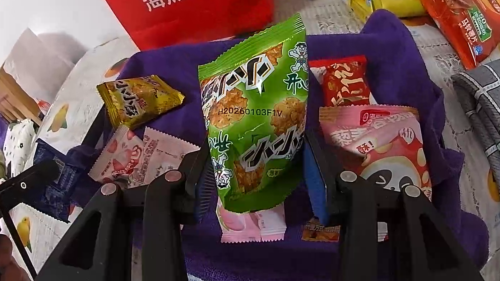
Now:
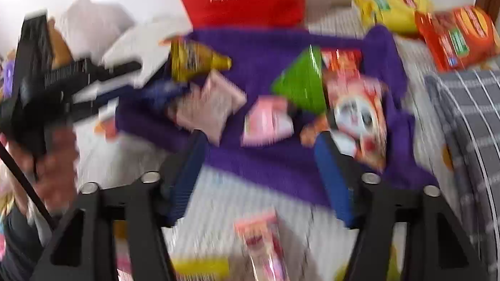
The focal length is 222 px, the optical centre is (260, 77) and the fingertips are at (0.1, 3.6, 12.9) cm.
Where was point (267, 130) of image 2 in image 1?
[247, 225]
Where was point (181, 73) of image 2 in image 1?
[123, 122]
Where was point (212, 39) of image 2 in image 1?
[157, 65]
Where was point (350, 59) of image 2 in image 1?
[353, 71]
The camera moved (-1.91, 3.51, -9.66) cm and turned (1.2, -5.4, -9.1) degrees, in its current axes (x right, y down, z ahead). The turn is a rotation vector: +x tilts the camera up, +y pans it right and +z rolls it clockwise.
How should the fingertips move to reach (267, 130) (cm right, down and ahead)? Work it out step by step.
Match in image 1: (247, 225)
Lens distortion: too large to triangulate
Depth by eye: about 20.7 cm
Right of the camera = (x - centre x) * depth / focal length = (267 - 260) * 20.7 / 222 = 0.7 cm
Down from the camera = (y - centre y) * depth / focal length = (130 - 77) * 20.7 / 222 = 4.9 cm
From the fingertips = (right, down, depth) - fingertips = (0.7, 4.9, 20.7) - (0.1, 3.6, 12.9) = (0.6, 1.3, 7.8) cm
Between the fingers? no
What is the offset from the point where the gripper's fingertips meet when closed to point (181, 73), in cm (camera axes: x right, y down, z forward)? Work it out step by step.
Match in image 1: (123, 122)
Lens distortion: too large to triangulate
Depth by eye: about 30.4 cm
Right of the camera: about -11.3 cm
Down from the camera: about -0.6 cm
From the fingertips = (right, down, depth) - fingertips = (-11.3, -0.6, 30.4) - (0.1, 3.6, 12.9) = (-11.4, -4.2, 17.5) cm
Between the fingers? no
